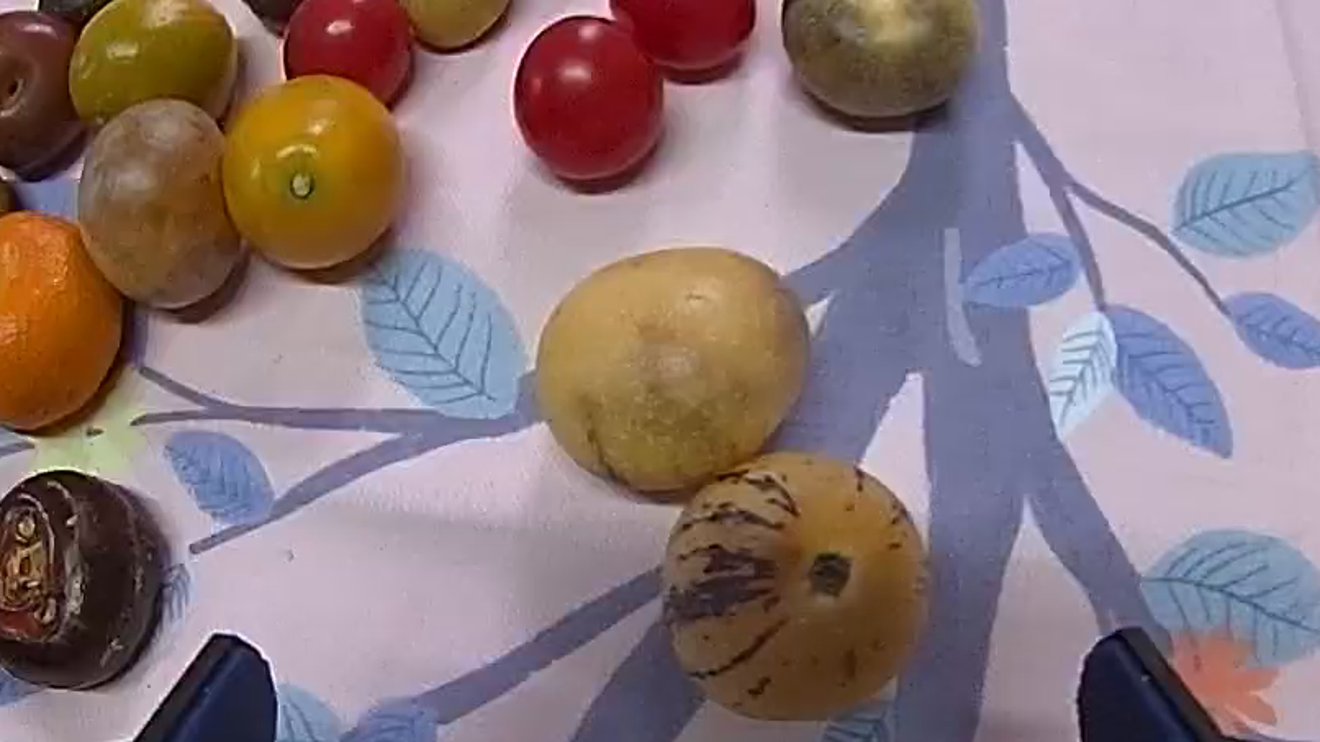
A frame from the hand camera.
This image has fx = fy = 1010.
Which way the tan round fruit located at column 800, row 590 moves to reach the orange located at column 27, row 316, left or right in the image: left.
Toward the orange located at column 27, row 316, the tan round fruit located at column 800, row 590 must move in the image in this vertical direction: up.
